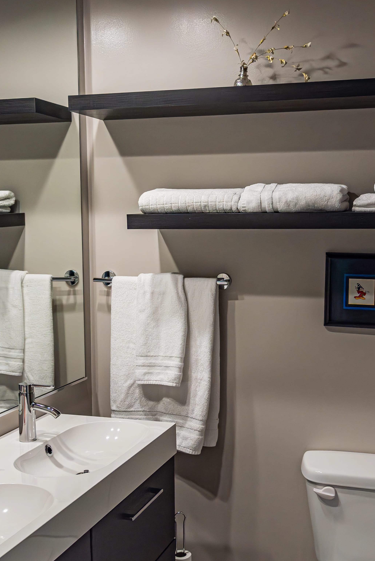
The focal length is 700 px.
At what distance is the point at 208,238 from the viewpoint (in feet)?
8.29

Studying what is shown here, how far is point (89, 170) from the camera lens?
8.73 feet

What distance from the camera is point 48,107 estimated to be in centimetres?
242

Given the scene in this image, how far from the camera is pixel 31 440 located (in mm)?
2150

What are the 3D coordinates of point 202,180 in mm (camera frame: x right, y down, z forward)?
(53, -346, 2513)

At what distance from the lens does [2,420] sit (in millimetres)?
2255

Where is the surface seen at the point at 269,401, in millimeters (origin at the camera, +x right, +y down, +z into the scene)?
(295, 438, 2491)

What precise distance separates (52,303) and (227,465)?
0.87 metres

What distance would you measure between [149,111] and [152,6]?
1.28 ft

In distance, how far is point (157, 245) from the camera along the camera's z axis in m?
2.60

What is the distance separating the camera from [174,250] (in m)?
2.58

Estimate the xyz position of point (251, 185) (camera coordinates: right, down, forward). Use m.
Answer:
(0.21, -0.30, 2.31)

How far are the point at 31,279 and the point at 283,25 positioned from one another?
3.89 ft

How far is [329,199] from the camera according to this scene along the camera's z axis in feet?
7.07

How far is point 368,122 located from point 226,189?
20.2 inches

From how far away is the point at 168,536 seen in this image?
225cm

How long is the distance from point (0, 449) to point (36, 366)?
0.39m

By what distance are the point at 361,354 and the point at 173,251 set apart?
0.76 metres
